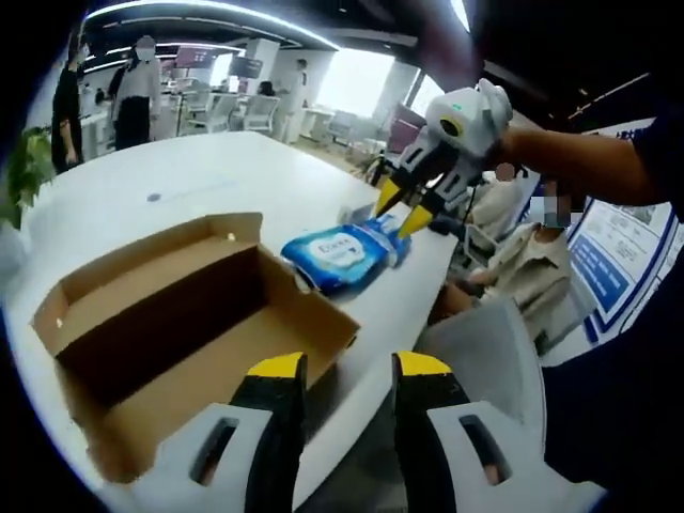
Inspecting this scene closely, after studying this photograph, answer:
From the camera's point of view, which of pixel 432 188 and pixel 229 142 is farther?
pixel 229 142

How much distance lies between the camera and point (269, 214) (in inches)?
18.54

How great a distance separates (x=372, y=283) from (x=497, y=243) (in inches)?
59.57

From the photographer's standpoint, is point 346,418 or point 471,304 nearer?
point 346,418

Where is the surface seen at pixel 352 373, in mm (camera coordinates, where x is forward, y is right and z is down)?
(259, 2, 151)

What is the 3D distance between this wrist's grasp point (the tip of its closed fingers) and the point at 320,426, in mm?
155

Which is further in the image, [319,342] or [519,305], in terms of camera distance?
[519,305]

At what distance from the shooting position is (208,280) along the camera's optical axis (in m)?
0.208

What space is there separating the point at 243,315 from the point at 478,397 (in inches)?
11.88

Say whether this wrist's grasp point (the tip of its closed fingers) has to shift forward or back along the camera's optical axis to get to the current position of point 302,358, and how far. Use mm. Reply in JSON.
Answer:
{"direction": "back", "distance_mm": 21}

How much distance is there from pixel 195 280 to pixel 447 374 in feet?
0.755

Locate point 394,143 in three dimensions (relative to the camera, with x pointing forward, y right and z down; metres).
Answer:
(0.857, 0.187, -0.468)

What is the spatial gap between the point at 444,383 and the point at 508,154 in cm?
26.8

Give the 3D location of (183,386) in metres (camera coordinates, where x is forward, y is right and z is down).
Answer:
(0.162, -0.181, 0.142)

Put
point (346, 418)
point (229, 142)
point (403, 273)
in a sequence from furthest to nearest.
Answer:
point (229, 142) > point (403, 273) > point (346, 418)

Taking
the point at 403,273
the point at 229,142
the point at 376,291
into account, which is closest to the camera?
the point at 376,291

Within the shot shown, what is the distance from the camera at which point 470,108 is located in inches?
6.02

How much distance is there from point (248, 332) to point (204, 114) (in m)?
5.174

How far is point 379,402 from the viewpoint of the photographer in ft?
0.771

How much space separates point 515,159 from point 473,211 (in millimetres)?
1590

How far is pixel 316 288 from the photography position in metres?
0.319

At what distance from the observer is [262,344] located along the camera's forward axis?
245 mm

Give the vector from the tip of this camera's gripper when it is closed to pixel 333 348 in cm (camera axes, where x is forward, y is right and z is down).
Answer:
(12.2, -1.7, 5.9)

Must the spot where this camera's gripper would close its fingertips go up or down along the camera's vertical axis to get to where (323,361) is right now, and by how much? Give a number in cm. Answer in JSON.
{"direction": "down", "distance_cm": 8.1}

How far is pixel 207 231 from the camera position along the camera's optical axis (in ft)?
1.070

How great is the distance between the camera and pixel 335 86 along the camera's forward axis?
13.198 feet

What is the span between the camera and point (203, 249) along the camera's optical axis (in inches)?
11.42
